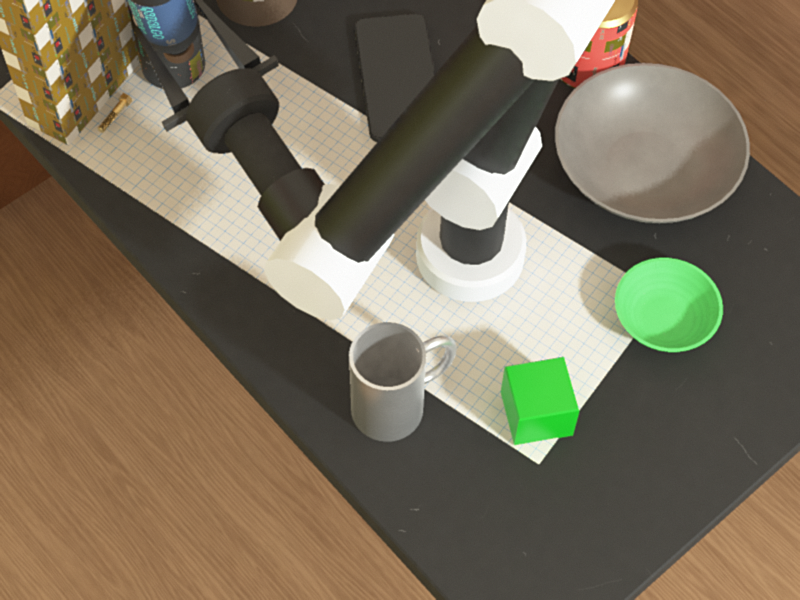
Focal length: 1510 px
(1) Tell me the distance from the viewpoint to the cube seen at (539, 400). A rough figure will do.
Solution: The depth is 4 ft.
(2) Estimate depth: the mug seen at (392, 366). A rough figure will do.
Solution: Close to 5 ft.
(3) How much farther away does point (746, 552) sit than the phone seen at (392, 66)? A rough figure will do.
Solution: Close to 2 ft.
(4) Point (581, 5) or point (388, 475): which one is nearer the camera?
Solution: Point (581, 5) is closer to the camera.
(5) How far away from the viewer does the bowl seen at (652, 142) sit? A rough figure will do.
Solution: It's about 5 ft away.
